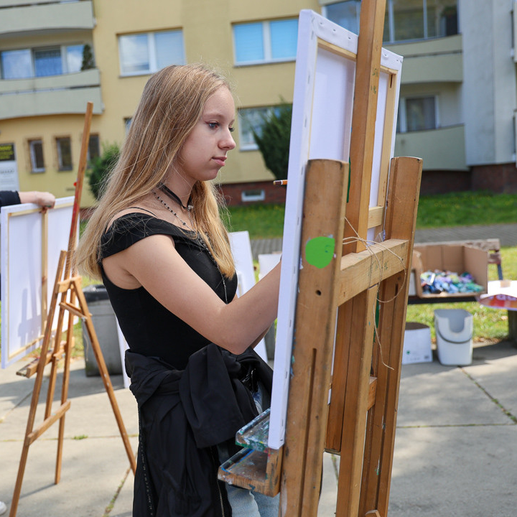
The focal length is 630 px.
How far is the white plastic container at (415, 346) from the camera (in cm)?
518.8
